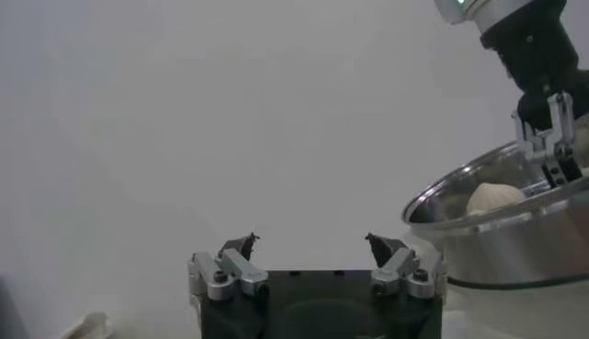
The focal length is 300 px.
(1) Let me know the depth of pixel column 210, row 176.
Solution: That's 60.2 cm.
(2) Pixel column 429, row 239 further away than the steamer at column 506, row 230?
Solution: Yes
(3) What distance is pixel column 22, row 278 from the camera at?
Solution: It's about 64.0 cm away.
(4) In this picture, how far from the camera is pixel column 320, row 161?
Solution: It's roughly 59.1 cm from the lens.
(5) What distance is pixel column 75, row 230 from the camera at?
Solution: Its depth is about 62.5 cm.
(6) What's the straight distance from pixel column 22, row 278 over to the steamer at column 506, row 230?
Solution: I get 87.2 cm.
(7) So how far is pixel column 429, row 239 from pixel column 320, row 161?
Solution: Around 29.8 cm.
